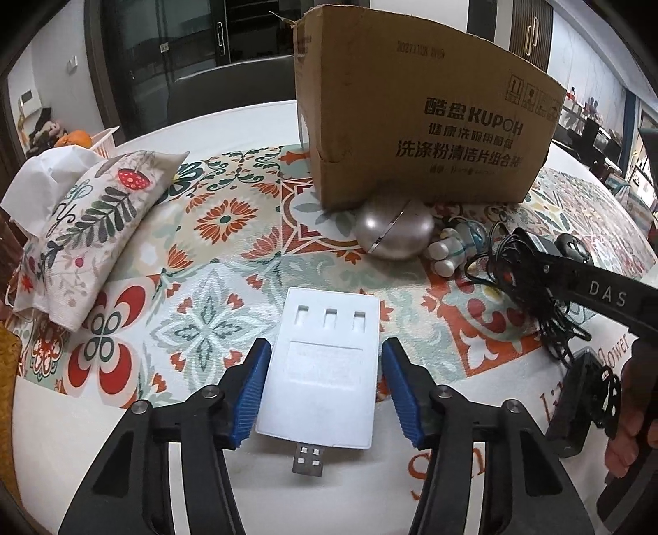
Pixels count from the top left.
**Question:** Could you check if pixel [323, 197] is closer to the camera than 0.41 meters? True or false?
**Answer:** True

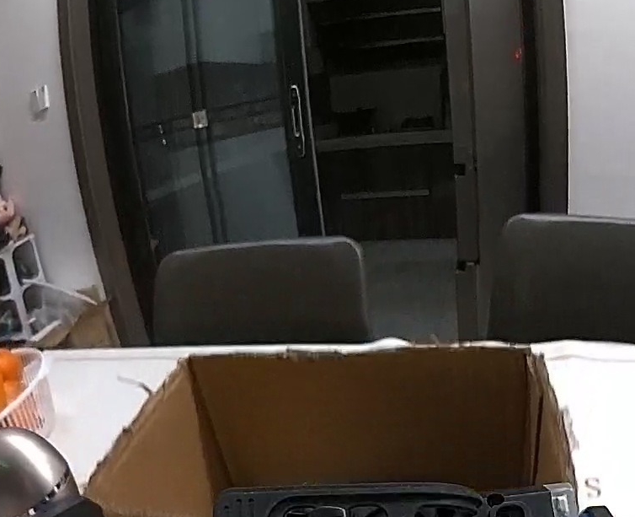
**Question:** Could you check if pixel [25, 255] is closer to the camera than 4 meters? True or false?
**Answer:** True

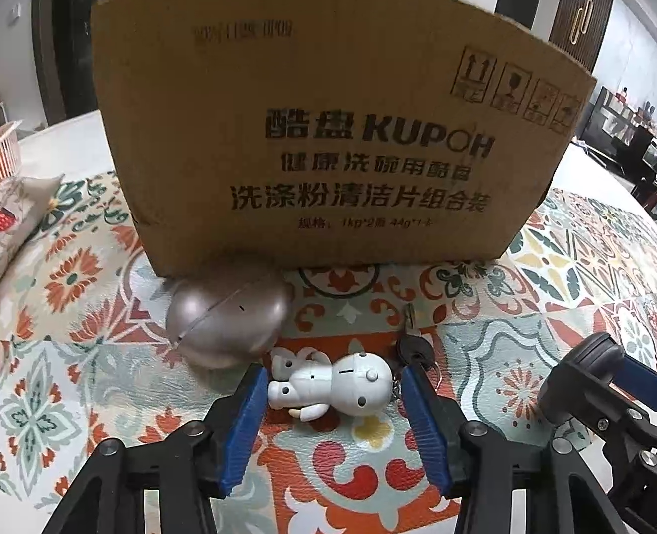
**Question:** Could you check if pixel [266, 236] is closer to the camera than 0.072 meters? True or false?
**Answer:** False

